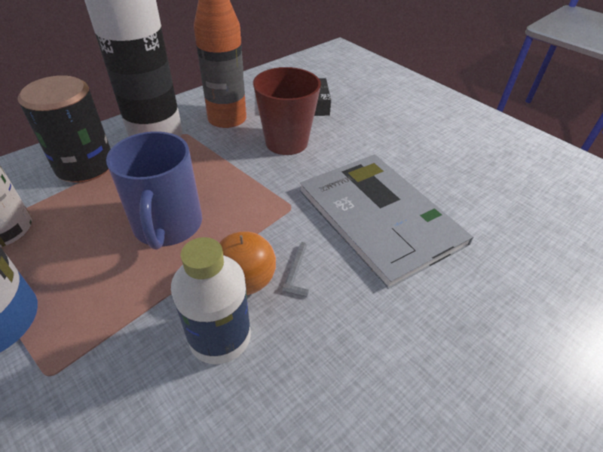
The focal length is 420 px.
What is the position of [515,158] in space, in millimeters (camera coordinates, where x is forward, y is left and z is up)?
(601, -306, 96)

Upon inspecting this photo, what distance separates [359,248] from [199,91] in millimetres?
422

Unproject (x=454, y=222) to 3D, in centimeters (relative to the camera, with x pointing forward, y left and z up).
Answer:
(48.8, -17.7, 0.4)

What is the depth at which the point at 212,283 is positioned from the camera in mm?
312

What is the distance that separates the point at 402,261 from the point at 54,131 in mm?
412

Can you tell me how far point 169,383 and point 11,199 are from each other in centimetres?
26.2

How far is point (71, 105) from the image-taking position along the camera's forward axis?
0.467 metres

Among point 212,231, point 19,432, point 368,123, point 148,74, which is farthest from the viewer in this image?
point 368,123

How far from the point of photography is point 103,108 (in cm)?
200.8

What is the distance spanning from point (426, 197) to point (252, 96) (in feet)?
1.118

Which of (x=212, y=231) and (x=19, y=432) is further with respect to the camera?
(x=212, y=231)

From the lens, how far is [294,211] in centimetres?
51.3

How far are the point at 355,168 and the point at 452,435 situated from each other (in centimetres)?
32.9

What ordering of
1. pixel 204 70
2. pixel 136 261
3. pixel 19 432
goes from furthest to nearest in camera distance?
pixel 204 70 → pixel 136 261 → pixel 19 432

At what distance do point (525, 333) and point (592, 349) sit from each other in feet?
0.194

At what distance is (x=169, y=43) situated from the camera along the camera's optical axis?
2534mm

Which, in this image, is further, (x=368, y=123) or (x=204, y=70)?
(x=368, y=123)

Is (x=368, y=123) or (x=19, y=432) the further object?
(x=368, y=123)

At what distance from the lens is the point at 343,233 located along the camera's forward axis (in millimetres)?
481

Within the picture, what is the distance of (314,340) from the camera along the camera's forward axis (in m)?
0.394

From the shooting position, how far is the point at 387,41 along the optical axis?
8.681 feet

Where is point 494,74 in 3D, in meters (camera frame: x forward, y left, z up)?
(2.366, -1.085, 0.848)

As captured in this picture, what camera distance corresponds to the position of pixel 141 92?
527mm
